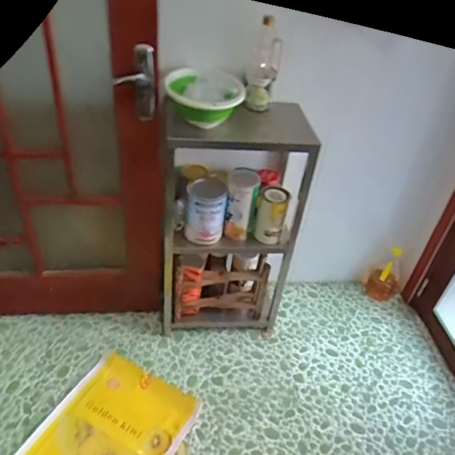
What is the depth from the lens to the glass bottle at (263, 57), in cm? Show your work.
Edge pixels: (274, 17), (247, 108)
Real size across the line of sight ≈ 26.3 cm
Size in the image = √((274 - 247)² + (108 - 17)²) = 95 px
Focal length ≈ 430 px
Depth = focal length × real size / size in the image = 430 × 26.3 / 95 = 119.0 cm
